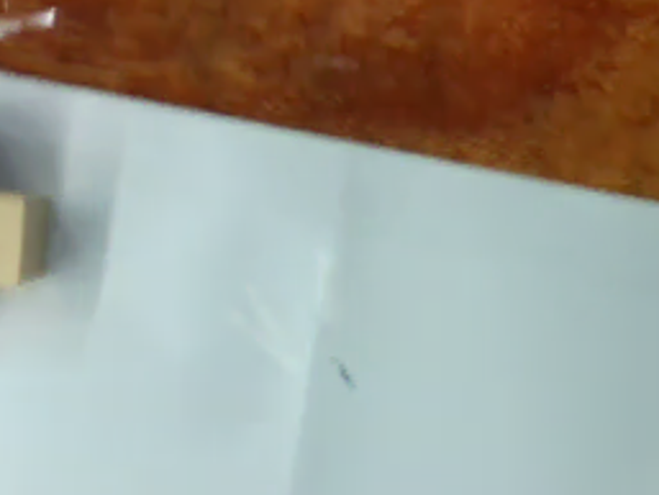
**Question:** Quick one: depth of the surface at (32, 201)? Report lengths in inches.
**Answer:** 15.4 in

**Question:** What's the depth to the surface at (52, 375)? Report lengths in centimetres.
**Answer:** 41.4 cm

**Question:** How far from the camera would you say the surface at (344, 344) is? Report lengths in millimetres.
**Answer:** 411 mm

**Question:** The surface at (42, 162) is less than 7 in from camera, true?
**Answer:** No

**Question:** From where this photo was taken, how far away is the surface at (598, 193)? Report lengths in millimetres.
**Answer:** 405 mm

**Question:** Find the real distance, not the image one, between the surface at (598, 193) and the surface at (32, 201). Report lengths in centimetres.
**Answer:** 19.5 cm

